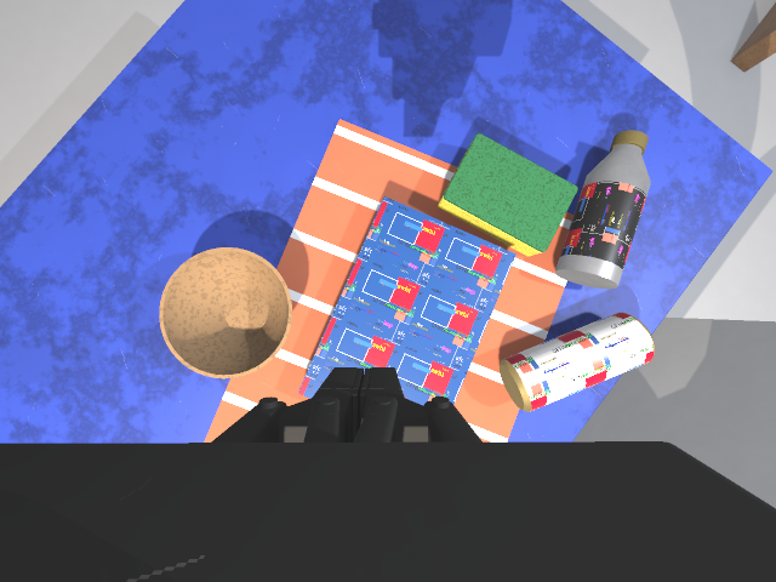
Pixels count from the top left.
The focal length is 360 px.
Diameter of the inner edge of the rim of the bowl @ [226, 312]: 10.8 centimeters
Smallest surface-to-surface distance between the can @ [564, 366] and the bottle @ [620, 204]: 2.5 centimeters
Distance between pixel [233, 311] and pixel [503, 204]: 28.7 centimeters
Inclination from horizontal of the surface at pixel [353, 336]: 0°
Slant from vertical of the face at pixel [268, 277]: 31°
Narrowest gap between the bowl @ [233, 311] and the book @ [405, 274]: 3.3 centimeters
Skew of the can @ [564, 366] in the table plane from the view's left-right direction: 21°
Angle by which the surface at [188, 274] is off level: 65°
